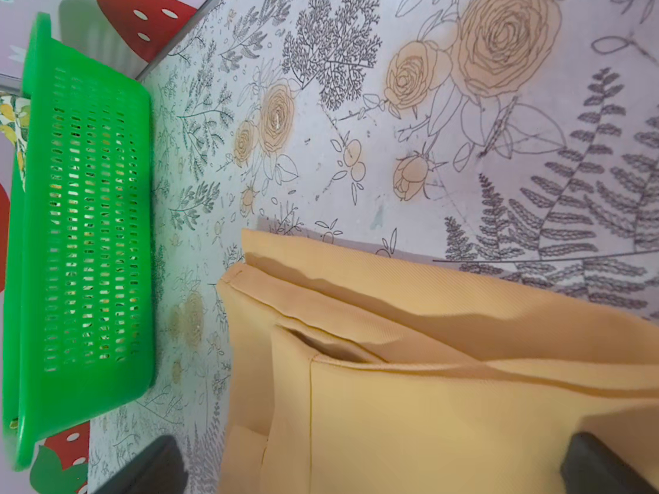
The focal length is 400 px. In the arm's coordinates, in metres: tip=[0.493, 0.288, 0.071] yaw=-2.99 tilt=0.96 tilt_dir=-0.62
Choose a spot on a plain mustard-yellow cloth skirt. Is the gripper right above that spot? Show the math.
Plain mustard-yellow cloth skirt: pixel (418, 381)
Going straight down, the gripper lands at: (468, 425)
Offset right in the image ≈ -0.018 m
Offset up in the image ≈ 0.011 m
Image right, in the arm's axes = (cos(yaw), sin(yaw)) = (cos(-2.99), sin(-2.99)) = (-0.989, -0.151)
Image up, in the arm's axes = (-sin(yaw), cos(yaw)) = (0.151, -0.989)
Move = offset right × image right + offset up × image up = -0.018 × (-0.989, -0.151) + 0.011 × (0.151, -0.989) = (0.019, -0.008) m
Goal = tip + move = (0.493, 0.288) + (0.019, -0.008) = (0.512, 0.280) m
Length of the move = √(0.019² + (-0.008)²) = 0.021 m
Lined up (within 0.02 m)? 0.021 ≥ 0.02, so no
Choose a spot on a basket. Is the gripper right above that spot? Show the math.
Basket: pixel (76, 282)
Going straight down, the gripper lands at: (468, 425)
Offset right in the image ≈ -0.337 m
Offset up in the image ≈ 0.047 m
Image right, in the arm's axes = (cos(yaw), sin(yaw)) = (cos(-2.99), sin(-2.99)) = (-0.989, -0.151)
Image up, in the arm's axes = (-sin(yaw), cos(yaw)) = (0.151, -0.989)
Move = offset right × image right + offset up × image up = -0.337 × (-0.989, -0.151) + 0.047 × (0.151, -0.989) = (0.340, 0.004) m
Goal = tip + move = (0.493, 0.288) + (0.340, 0.004) = (0.833, 0.292) m
Length of the move = √(0.340² + 0.004²) = 0.340 m
Lined up (within 0.02 m)? 0.340 ≥ 0.02, so no
